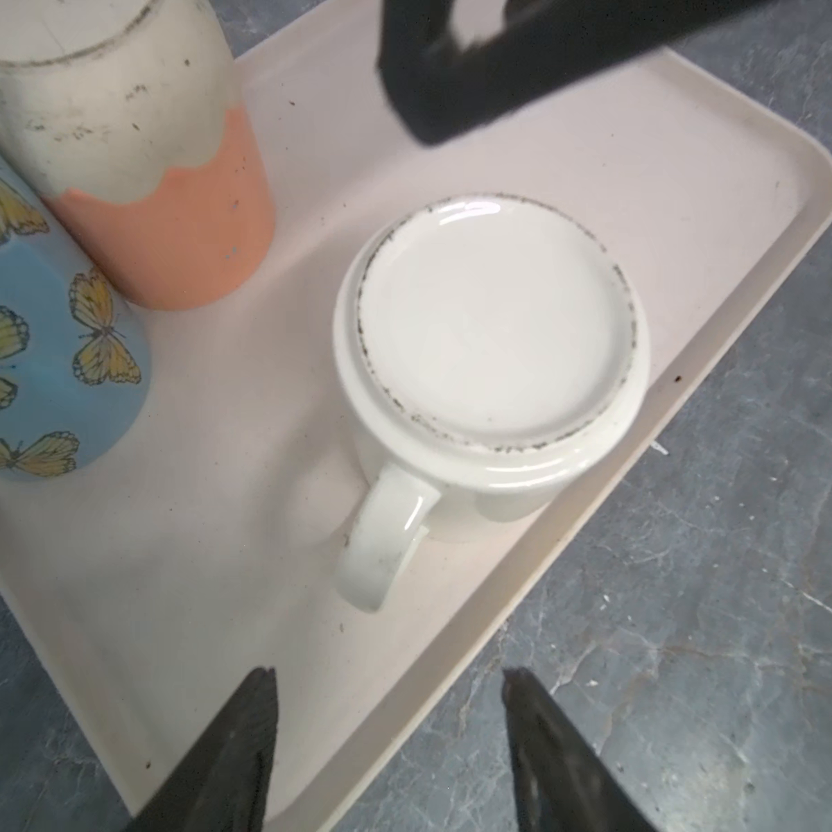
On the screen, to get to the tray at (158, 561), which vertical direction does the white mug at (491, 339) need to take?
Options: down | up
down
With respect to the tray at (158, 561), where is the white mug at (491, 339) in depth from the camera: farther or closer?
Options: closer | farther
closer
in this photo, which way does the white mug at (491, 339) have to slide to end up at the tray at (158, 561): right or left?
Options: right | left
left
